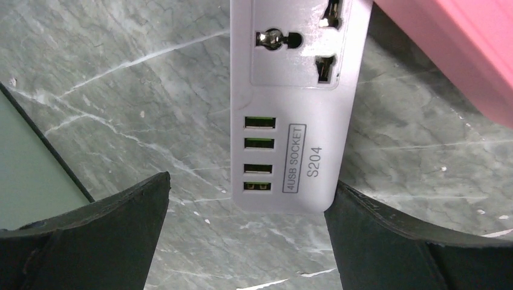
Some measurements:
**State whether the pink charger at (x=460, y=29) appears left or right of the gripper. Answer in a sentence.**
The lateral correction needed for the pink charger at (x=460, y=29) is to the right.

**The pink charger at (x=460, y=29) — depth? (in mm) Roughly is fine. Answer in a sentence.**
Relative to the camera, the pink charger at (x=460, y=29) sits at a depth of 66 mm.

